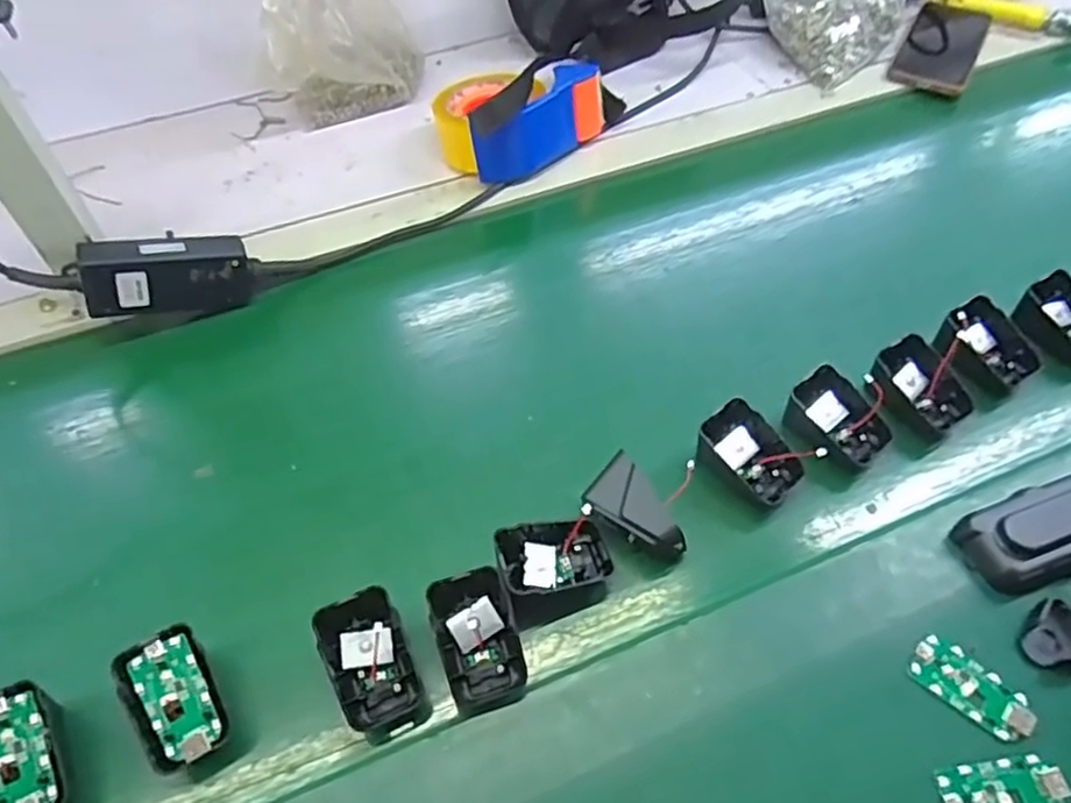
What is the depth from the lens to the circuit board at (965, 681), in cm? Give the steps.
Opposite edges: (914, 647), (1032, 732)
Real size across the view ≈ 8.1 cm
Apparent size = √((1032 - 914)² + (732 - 647)²) = 145 px
Focal length ≈ 740 px
Distance from the camera = focal length × real size / apparent size = 740 × 8.1 / 145 = 41.3 cm
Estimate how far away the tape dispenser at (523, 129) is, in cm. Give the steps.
Opposite edges: (440, 145), (603, 99)
Real size across the view ≈ 15.9 cm
Apparent size = √((603 - 440)² + (145 - 99)²) = 169 px
Distance from the camera = focal length × real size / apparent size = 740 × 15.9 / 169 = 69.6 cm
